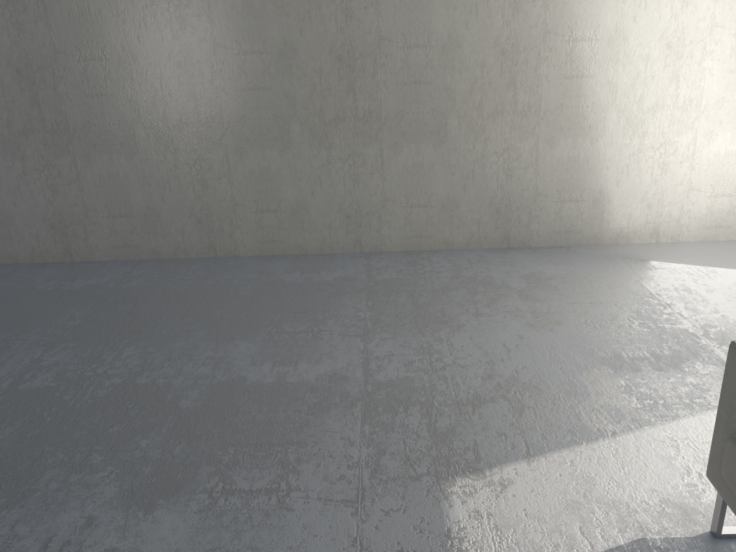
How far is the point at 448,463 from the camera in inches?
86.1

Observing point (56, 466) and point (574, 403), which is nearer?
point (56, 466)

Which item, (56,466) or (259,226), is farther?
(259,226)

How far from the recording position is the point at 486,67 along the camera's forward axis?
3.92 metres

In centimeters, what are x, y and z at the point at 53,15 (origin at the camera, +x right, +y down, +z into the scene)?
(-190, -157, 384)

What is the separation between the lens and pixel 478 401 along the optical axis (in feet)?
8.35

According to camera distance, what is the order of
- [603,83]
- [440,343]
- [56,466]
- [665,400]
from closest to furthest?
1. [56,466]
2. [665,400]
3. [440,343]
4. [603,83]

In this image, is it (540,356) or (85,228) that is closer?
(540,356)

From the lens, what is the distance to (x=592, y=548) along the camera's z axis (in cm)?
180

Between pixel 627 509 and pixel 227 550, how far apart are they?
1.21 meters

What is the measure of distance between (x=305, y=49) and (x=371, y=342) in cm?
193

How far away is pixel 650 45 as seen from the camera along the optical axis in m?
3.86

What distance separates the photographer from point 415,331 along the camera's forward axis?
124 inches

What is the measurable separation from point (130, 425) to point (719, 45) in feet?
12.8

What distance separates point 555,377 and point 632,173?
2.04 m

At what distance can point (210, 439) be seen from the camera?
2.37 metres

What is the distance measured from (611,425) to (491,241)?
211 centimetres

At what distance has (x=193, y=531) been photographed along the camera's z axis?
6.33 ft

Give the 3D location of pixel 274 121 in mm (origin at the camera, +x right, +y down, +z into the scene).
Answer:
(-592, -984, 4051)

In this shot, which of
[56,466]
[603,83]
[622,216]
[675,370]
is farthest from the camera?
[622,216]

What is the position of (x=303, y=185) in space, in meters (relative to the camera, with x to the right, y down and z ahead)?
(-0.42, -0.60, 4.19)

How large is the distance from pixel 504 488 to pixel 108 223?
3303mm

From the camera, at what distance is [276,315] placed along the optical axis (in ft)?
11.2
